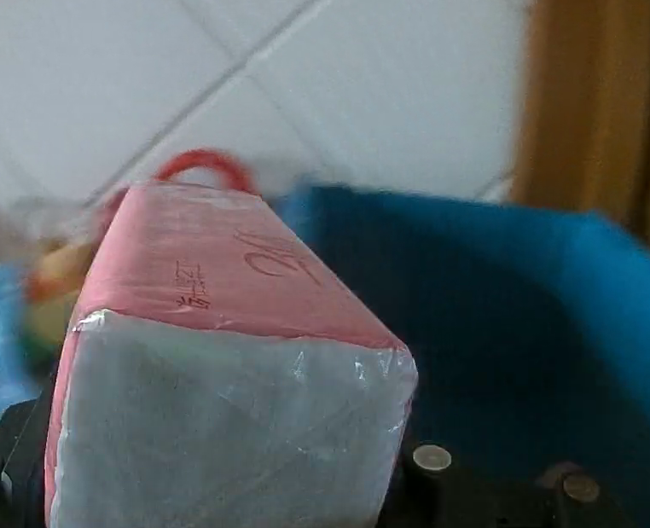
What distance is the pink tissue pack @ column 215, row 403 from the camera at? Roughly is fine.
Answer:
approx. 7 centimetres
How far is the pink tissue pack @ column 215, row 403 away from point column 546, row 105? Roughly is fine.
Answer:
approx. 76 centimetres
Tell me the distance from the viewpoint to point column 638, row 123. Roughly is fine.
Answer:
approx. 68 centimetres
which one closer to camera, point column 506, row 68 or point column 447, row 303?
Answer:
point column 447, row 303
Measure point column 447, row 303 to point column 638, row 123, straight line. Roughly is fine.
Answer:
approx. 41 centimetres
